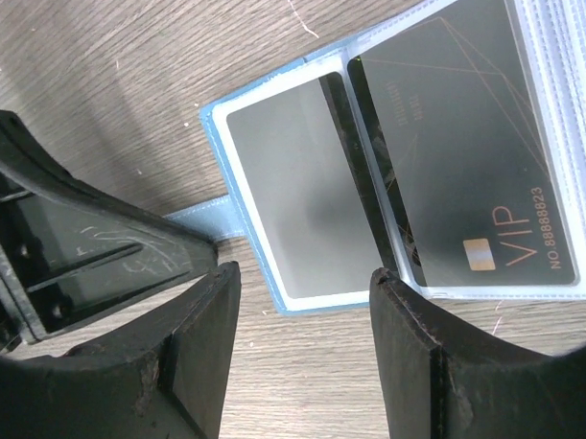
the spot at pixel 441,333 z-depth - 8.5cm
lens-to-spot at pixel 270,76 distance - 16.4cm
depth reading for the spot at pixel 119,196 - 24.4cm
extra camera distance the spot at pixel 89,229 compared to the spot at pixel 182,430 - 9.8cm
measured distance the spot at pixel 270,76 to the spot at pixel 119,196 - 12.9cm
